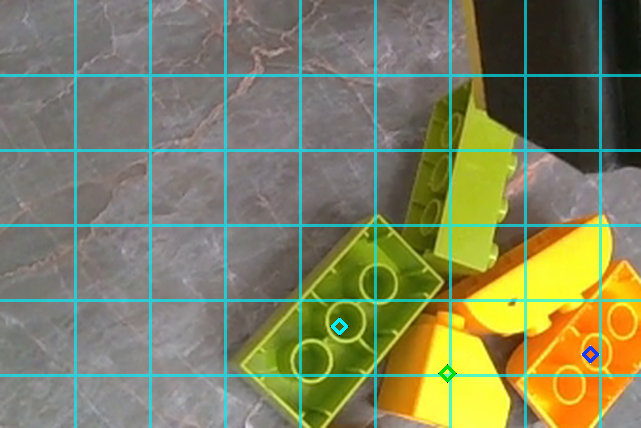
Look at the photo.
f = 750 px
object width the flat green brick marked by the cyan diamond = 3.4 cm
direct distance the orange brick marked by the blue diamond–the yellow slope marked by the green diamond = 6.8 cm
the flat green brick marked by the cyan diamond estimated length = 6.4 cm
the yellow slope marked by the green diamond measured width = 3.7 cm
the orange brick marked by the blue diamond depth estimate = 26.6 cm
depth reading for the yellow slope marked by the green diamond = 22.7 cm
